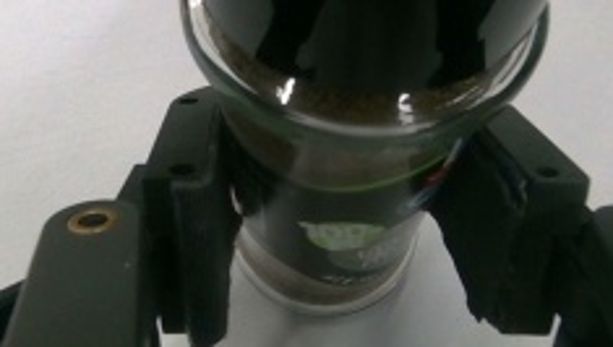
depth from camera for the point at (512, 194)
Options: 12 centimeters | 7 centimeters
7 centimeters
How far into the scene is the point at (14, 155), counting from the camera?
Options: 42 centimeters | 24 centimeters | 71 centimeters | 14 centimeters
14 centimeters
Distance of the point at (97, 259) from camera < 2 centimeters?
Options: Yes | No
No
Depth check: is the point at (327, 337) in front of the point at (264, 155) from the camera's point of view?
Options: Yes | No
No
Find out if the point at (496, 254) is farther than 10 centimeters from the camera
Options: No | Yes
No
